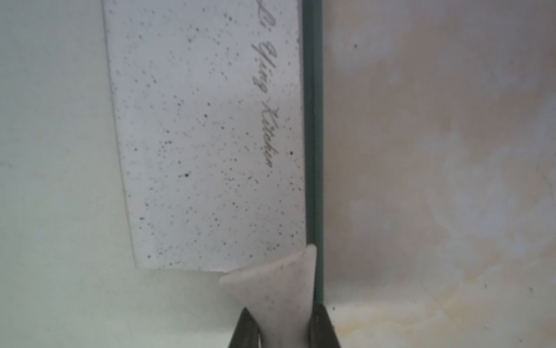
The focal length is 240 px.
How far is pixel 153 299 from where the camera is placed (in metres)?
0.10

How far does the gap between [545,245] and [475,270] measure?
3.2 cm

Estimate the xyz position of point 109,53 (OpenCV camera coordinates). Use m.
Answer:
(-0.054, -0.036, 0.078)

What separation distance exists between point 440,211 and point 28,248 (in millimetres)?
168

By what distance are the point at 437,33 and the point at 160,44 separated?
96mm

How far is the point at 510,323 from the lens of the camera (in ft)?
0.35

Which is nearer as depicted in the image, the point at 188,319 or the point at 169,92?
the point at 169,92

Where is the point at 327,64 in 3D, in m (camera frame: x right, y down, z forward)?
(0.018, -0.038, 0.087)

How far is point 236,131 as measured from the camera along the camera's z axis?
0.267ft

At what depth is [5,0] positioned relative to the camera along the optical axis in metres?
0.08

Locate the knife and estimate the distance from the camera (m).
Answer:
(205,114), 0.081 m

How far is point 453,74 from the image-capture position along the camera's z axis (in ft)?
0.28

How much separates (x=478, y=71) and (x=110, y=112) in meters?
0.14

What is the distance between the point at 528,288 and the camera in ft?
0.34

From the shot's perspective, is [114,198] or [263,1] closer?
[263,1]

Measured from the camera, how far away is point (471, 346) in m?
0.11

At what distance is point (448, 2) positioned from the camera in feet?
0.27
